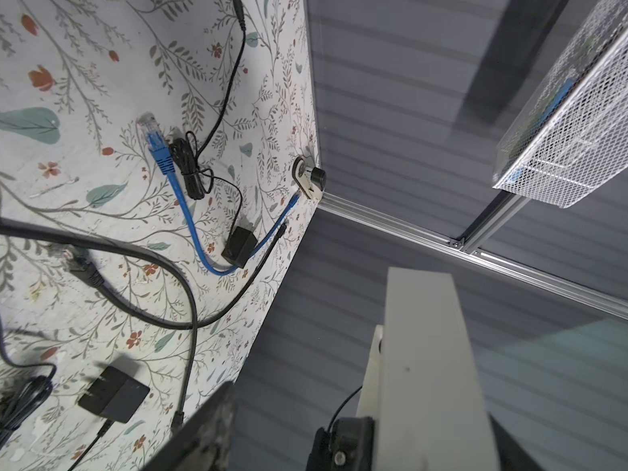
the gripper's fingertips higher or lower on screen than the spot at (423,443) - higher
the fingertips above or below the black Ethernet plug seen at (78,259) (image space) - below
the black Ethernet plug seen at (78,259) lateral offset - left: 18.6 centimetres
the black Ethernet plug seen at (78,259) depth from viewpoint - 19.5 centimetres
